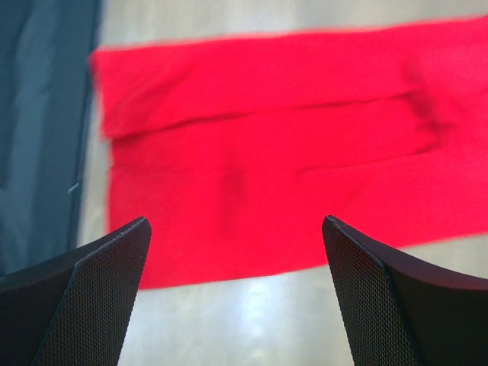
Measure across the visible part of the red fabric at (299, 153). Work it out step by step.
True size ≈ 26.4 cm
Opposite edges: (289, 34), (310, 266)
Size in the image = √((310 - 289)² + (266 - 34)²) = 233 px
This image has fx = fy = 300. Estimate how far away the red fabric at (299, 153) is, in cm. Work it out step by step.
Depth = focal length · true size / size in the image = 300 · 26.4 / 233 = 34.0 cm
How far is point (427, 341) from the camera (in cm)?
6.4
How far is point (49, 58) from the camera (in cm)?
31.5
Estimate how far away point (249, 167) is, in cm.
32.6
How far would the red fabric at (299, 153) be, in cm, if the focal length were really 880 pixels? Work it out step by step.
Depth = focal length · true size / size in the image = 880 · 26.4 / 233 = 99.7 cm
